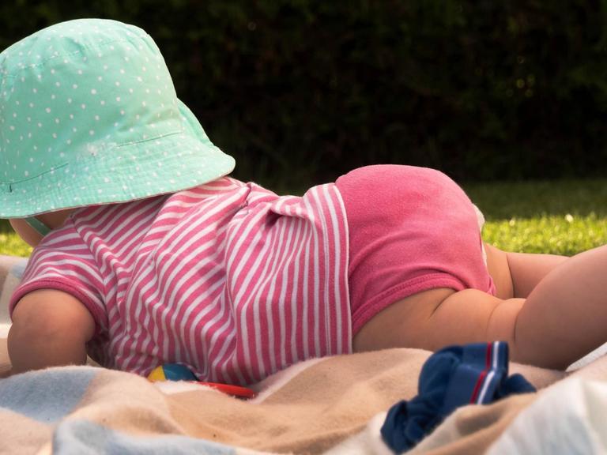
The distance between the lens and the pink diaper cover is 4.3 ft.
